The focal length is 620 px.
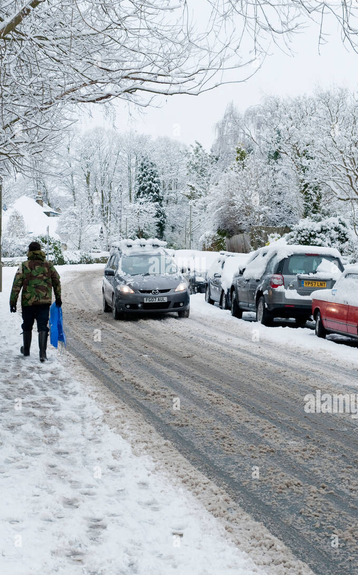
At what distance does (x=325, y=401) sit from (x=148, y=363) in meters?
3.34

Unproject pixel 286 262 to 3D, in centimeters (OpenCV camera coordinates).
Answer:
(254, -58, 1465)

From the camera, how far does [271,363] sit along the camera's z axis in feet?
33.2

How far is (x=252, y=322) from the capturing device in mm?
16233

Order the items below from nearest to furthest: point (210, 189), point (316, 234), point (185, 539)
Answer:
point (185, 539)
point (316, 234)
point (210, 189)

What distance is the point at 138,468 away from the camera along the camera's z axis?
16.9ft

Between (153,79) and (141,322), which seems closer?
(153,79)

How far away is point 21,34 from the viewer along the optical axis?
629cm

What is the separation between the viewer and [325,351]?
37.5 feet

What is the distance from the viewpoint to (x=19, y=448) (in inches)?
221

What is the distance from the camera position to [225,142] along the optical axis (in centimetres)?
6259

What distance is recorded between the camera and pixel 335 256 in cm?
1477

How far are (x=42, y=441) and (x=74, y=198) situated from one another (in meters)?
72.7

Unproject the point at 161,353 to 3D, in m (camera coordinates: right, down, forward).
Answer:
(-0.32, 1.18, 10.97)

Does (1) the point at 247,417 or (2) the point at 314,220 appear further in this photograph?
(2) the point at 314,220

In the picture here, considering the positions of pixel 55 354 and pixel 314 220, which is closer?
pixel 55 354

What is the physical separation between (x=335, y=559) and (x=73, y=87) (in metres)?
5.74

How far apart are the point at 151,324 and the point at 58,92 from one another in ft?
28.4

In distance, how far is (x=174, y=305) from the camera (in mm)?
16106

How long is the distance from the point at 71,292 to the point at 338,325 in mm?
15595

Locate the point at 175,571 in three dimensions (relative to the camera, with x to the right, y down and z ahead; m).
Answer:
(-0.02, 1.61, 3.50)

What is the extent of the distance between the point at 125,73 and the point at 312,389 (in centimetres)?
461

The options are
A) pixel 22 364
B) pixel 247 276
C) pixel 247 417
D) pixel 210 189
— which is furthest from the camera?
pixel 210 189
